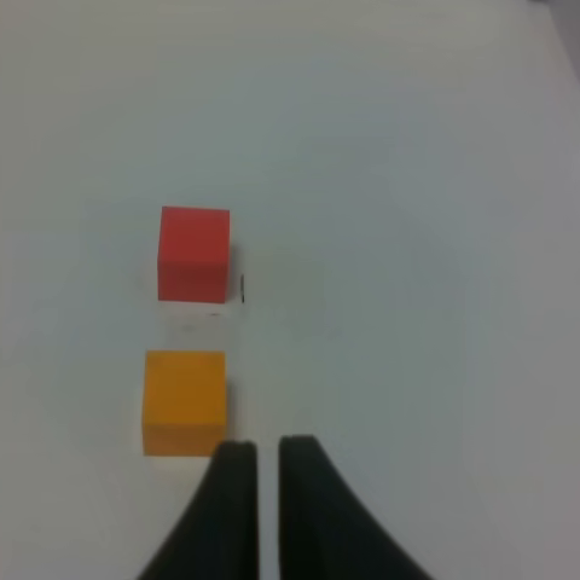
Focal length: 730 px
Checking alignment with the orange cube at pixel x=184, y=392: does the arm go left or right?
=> Left
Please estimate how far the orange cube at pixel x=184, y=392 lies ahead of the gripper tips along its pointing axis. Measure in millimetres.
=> 213 millimeters
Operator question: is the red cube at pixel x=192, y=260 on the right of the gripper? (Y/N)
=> N
